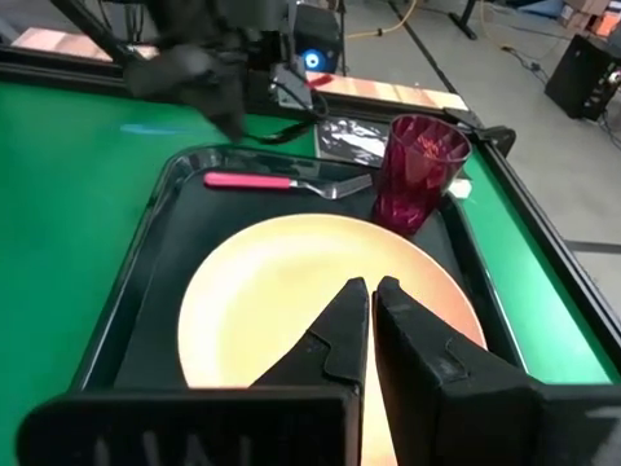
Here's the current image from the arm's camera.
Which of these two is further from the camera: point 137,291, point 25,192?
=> It's point 25,192.
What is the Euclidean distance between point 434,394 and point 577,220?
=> I get 231.9 cm.
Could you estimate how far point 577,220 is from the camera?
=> Point 577,220 sits about 198.0 cm away.
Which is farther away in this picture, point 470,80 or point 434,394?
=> Point 470,80.
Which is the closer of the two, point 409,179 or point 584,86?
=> Going with point 409,179.
